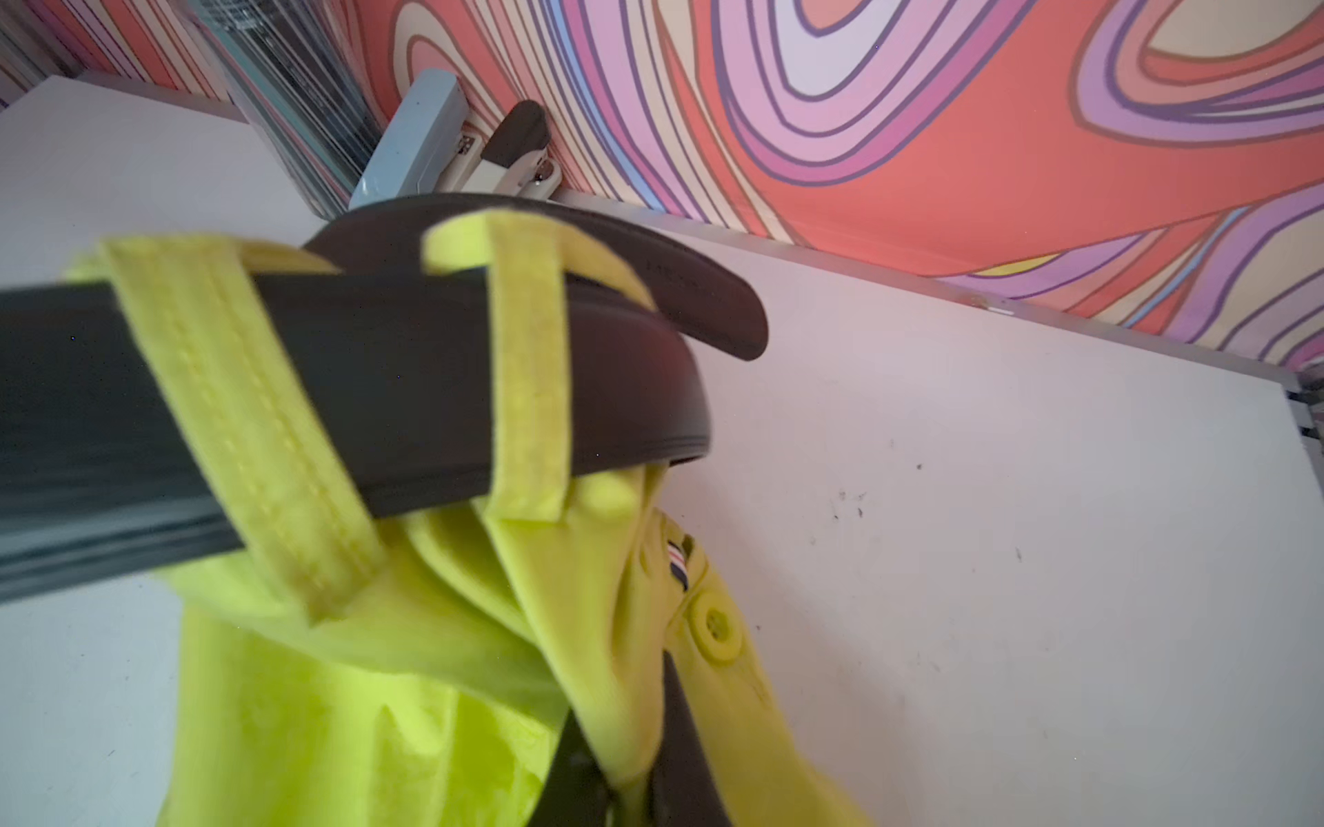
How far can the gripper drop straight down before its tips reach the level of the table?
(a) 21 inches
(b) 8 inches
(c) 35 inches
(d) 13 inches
(b) 8 inches
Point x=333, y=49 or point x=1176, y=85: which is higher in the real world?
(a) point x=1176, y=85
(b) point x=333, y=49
(a) point x=1176, y=85
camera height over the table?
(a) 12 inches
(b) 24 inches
(a) 12 inches
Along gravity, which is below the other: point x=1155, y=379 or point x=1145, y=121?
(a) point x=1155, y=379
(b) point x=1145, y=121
(a) point x=1155, y=379
